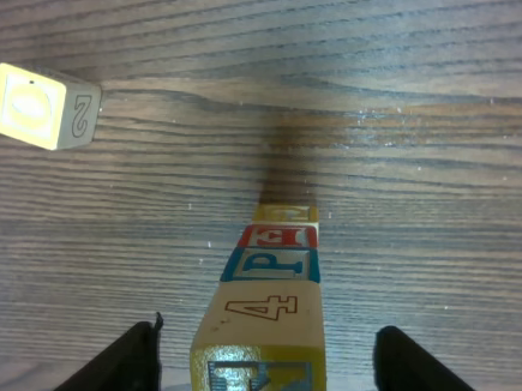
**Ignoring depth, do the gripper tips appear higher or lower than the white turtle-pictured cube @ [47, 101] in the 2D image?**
lower

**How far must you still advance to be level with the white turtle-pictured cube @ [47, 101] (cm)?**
about 9 cm

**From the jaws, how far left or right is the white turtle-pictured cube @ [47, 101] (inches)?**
4 in to the left

